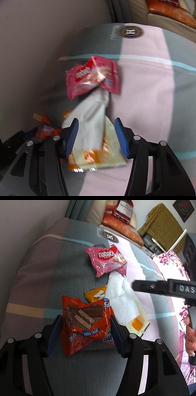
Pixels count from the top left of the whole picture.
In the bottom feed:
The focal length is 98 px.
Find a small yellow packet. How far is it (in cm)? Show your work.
Location: (95, 293)
Edges: (85, 298), (105, 291)
Size in the image = sqrt((105 - 85)^2 + (298 - 291)^2) = 21 px
Physical size ≈ 3.6 cm
Depth = focal length * physical size / size in the image = 98 * 3.6 / 21 = 16.8 cm
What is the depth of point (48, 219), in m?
0.34
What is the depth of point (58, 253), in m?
0.20
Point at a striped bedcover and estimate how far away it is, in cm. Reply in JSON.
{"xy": [32, 285], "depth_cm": 14.5}
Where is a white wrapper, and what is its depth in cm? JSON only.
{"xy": [122, 299], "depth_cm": 17.1}
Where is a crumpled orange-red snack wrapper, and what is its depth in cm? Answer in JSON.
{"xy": [86, 324], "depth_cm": 10.1}
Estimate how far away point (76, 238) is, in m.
0.25
